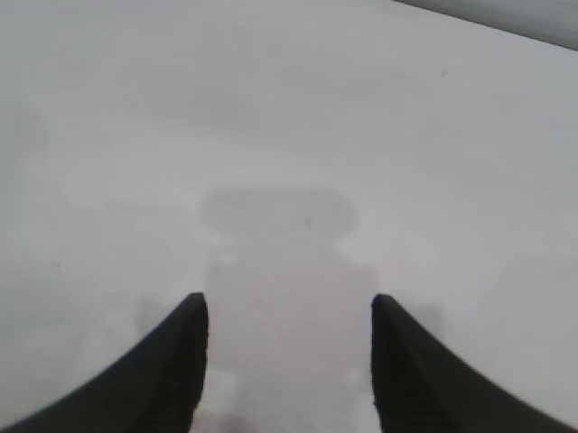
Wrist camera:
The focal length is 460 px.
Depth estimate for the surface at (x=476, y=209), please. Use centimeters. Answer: 29.0
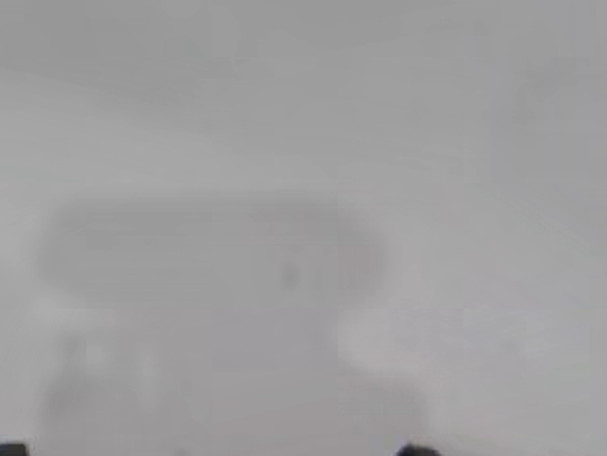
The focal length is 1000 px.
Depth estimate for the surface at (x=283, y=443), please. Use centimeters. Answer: 26.9
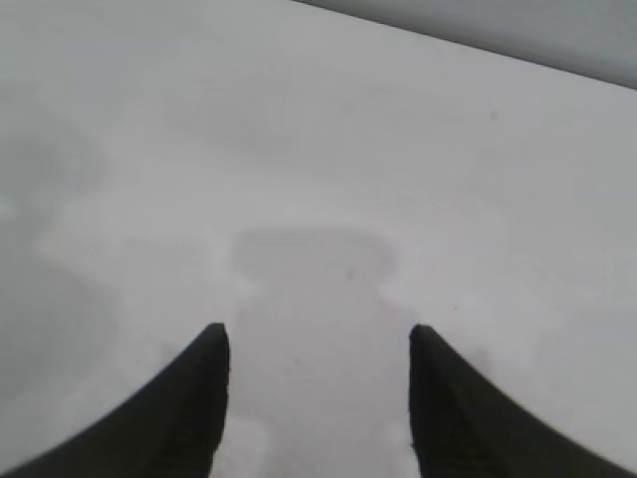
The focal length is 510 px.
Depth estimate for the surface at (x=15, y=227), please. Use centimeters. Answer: 29.4
